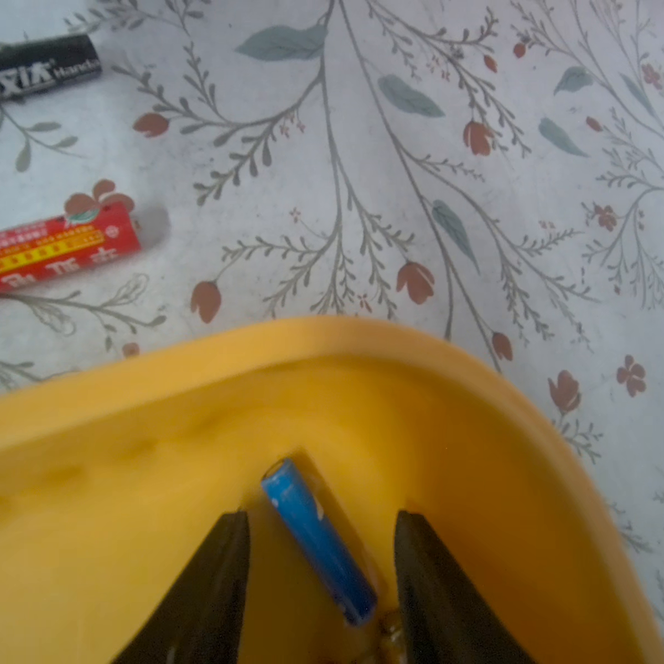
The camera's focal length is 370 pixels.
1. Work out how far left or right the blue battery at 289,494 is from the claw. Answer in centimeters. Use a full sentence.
Measured sideways from the fingers, the position of the blue battery at 289,494 is 0.9 cm to the left.
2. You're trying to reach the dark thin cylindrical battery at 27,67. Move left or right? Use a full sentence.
The side of the gripper that the dark thin cylindrical battery at 27,67 is on is the left.
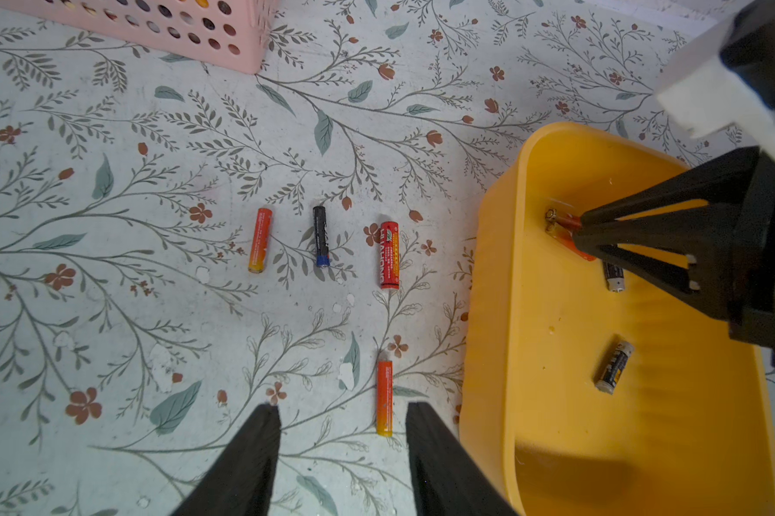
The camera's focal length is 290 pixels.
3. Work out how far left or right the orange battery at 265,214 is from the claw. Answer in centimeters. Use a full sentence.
Measured sideways from the fingers, the position of the orange battery at 265,214 is 6.1 cm to the left.
